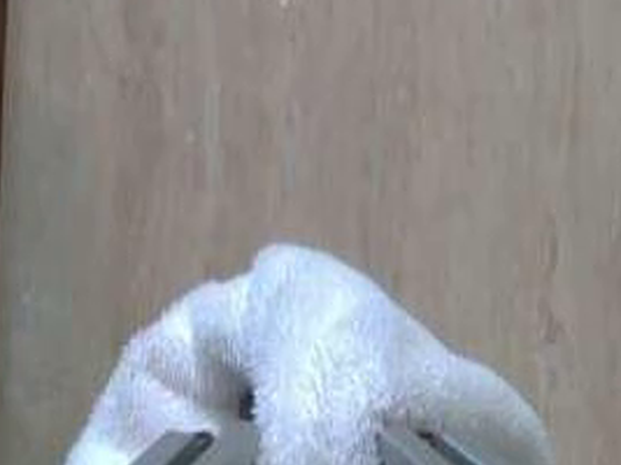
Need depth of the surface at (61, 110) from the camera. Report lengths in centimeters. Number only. 47.8
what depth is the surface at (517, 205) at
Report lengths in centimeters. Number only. 47.6
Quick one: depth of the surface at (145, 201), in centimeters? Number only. 47.8
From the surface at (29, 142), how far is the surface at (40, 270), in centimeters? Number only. 6.3
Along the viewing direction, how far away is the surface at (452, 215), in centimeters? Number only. 47.7
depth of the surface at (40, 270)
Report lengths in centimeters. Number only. 47.9
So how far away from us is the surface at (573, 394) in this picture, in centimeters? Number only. 47.7
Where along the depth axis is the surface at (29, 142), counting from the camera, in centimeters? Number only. 47.9
